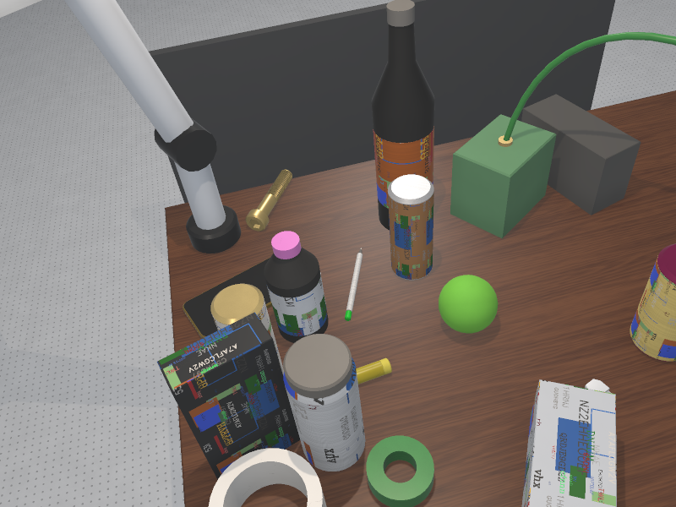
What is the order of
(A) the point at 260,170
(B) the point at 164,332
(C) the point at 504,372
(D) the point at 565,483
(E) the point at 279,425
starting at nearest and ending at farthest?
1. (D) the point at 565,483
2. (E) the point at 279,425
3. (C) the point at 504,372
4. (A) the point at 260,170
5. (B) the point at 164,332

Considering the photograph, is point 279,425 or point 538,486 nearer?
point 538,486

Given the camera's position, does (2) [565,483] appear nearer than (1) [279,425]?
Yes

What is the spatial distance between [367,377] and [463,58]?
2.565 ft

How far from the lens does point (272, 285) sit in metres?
0.659

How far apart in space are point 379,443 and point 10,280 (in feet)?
5.470

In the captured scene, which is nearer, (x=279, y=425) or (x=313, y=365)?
(x=313, y=365)

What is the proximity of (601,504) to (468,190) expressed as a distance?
42.2cm

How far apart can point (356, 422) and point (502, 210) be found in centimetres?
35.9

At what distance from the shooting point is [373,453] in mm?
595

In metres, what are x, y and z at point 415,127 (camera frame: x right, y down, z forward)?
(0.091, -0.149, 0.718)

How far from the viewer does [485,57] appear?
1.216 metres

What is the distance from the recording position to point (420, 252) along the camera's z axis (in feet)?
2.420

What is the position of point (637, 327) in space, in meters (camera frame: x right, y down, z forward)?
(0.324, 0.080, 0.659)

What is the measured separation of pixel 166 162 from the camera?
7.400 ft

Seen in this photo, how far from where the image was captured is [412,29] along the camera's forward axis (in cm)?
66.3

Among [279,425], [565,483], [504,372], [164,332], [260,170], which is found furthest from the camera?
[164,332]

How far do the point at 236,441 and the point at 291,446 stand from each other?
7.8 centimetres

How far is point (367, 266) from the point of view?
800mm

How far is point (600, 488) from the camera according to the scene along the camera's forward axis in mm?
502

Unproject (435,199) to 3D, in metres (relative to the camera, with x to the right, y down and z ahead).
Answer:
(0.141, -0.078, 0.882)

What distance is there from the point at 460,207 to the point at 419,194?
164mm

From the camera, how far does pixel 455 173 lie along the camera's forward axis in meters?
0.799
